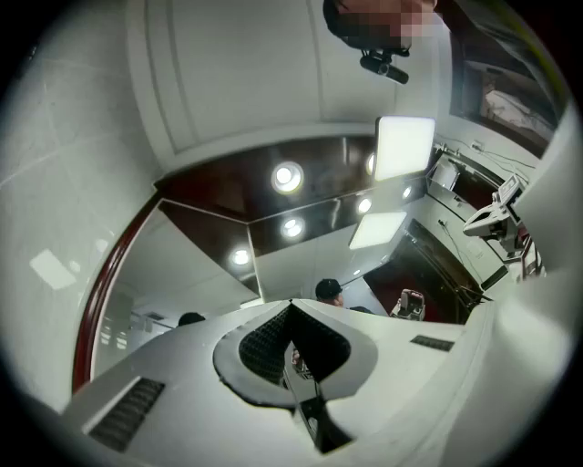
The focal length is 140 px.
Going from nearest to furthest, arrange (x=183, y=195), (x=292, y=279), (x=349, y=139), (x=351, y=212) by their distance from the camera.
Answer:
1. (x=183, y=195)
2. (x=349, y=139)
3. (x=351, y=212)
4. (x=292, y=279)

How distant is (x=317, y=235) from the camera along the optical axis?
88.2cm

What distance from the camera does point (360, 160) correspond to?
2.021 feet

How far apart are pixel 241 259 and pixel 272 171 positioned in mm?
518

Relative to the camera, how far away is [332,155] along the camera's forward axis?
0.558 m

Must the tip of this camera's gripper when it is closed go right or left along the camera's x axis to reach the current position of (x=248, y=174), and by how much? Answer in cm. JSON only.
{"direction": "left", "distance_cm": 16.3}

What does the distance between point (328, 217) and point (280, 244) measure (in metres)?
0.332

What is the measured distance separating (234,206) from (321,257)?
1125mm

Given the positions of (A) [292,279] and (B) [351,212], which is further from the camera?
(A) [292,279]

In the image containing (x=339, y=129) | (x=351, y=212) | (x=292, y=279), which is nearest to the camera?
(x=339, y=129)

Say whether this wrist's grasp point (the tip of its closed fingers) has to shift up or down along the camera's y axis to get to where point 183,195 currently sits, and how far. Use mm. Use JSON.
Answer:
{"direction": "up", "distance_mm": 187}

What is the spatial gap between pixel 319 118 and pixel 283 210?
20.04 inches

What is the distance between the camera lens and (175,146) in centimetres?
44.3

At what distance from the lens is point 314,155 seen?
0.535 meters

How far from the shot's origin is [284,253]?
116.8cm

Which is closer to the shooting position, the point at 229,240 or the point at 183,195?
the point at 183,195

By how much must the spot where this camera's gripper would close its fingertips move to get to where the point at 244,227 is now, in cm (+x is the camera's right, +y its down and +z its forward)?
(-21.6, -6.9, 52.0)

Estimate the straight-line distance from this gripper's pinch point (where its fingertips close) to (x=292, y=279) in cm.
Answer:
153.9

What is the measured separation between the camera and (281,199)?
616mm

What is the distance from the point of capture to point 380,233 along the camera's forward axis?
868 mm

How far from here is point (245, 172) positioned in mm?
487

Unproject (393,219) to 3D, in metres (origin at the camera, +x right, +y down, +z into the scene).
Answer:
(0.703, -0.077, 0.798)

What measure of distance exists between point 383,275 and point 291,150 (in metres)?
1.976

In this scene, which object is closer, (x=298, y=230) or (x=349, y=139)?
(x=349, y=139)

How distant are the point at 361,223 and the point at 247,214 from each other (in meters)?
0.640

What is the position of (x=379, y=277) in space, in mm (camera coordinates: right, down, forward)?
(1238, 642, 1630)

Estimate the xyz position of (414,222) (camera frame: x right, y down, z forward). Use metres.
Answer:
(1.546, -0.107, 1.354)
